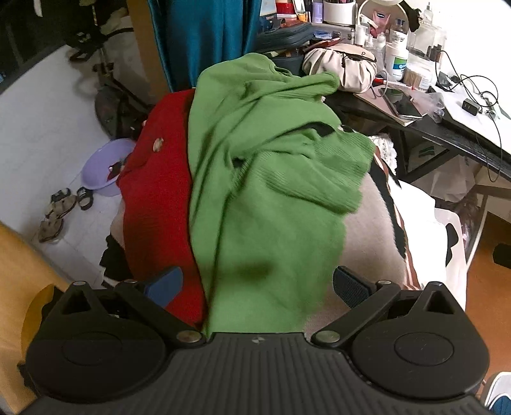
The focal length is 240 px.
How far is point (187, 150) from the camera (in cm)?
30.0
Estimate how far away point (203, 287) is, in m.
0.24
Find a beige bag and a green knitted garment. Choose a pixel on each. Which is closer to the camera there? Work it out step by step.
Beige bag: pixel (352, 62), depth ~ 52.2 cm
Green knitted garment: pixel (274, 192), depth ~ 23.0 cm
Depths: 23.0 < 52.2
Answer: green knitted garment
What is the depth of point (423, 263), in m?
0.37
